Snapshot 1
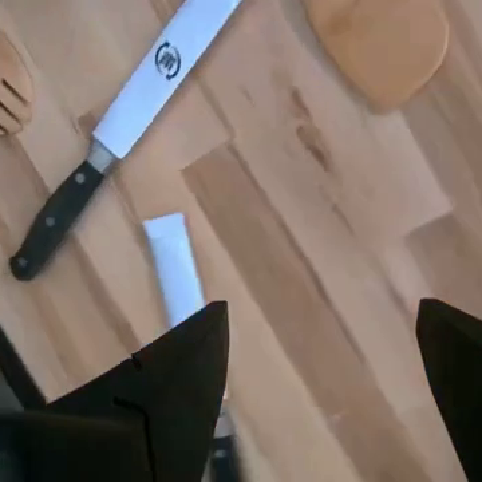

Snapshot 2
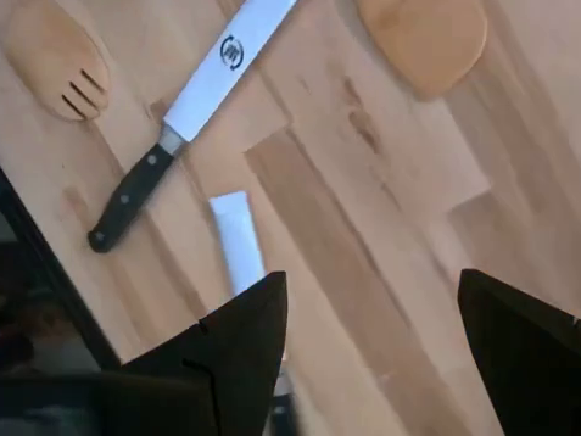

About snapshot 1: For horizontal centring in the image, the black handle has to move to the right.
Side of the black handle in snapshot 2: left.
